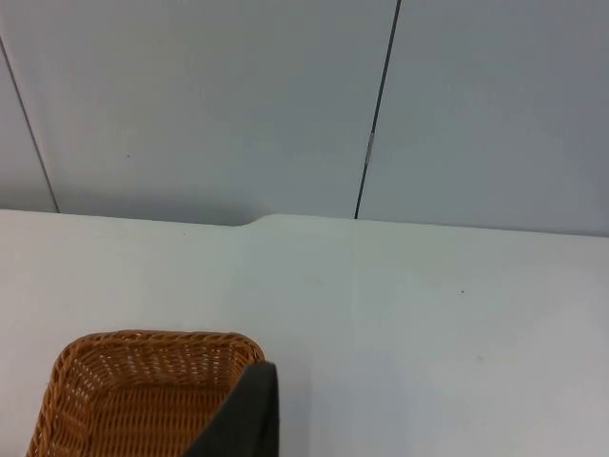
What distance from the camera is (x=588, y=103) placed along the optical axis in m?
0.616

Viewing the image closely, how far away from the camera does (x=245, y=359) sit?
0.549 m

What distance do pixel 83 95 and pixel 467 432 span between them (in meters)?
0.531

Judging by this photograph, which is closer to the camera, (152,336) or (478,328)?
(152,336)

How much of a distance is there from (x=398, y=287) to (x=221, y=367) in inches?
9.52

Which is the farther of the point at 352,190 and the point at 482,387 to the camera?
the point at 352,190

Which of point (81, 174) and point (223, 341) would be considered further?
point (81, 174)

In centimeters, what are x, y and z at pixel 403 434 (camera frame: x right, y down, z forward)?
(9.8, 18.6, 57.1)

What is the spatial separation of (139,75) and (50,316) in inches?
10.87

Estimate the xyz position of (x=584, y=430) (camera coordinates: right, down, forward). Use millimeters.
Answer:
(281, 186, 585)

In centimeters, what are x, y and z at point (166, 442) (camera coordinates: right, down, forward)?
(-12.6, 18.3, 54.1)

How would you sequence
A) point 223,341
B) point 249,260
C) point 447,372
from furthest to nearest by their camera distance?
point 249,260 > point 447,372 > point 223,341

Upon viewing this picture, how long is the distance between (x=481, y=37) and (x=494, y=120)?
106 millimetres

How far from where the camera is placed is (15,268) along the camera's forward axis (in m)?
0.676

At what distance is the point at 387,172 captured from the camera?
703mm

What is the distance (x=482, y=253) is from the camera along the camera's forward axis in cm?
74.3

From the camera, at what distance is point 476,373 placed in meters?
0.622

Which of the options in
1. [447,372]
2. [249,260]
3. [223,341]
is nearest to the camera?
[223,341]

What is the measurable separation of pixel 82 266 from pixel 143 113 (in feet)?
0.632

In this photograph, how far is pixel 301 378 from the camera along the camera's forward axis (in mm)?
604

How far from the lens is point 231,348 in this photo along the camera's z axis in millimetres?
555

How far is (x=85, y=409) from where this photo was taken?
0.543m

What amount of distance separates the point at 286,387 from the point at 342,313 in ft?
0.374
